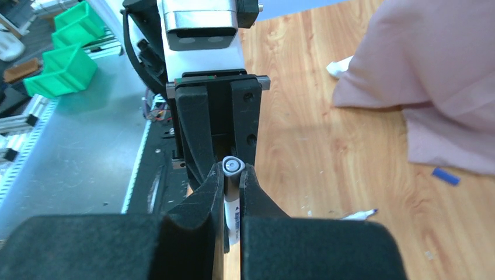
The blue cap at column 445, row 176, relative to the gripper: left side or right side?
Right
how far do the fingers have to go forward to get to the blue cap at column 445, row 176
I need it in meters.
0.103 m
